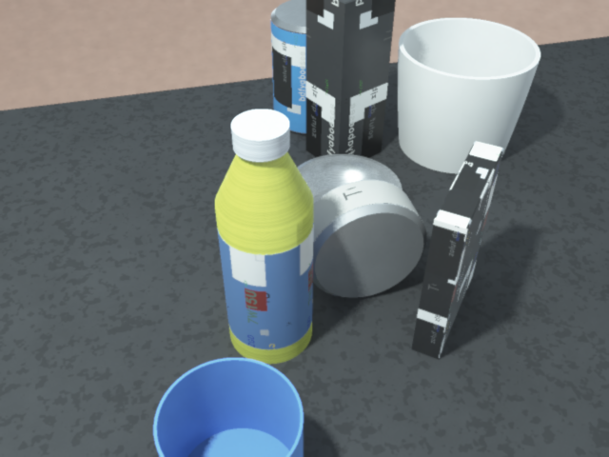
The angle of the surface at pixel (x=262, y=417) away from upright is 0 degrees.
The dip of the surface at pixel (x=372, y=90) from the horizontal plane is 90 degrees.
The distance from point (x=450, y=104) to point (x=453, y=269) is 8.0 inches.
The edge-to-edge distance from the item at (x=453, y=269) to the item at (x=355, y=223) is 0.6 inches.
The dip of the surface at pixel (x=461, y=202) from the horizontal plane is 0 degrees.
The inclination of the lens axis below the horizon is 41 degrees.
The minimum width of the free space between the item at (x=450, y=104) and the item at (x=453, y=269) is 4.5 inches.
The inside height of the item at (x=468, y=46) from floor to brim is 3.7 inches.
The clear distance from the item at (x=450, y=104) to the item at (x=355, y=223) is 4.6 inches.
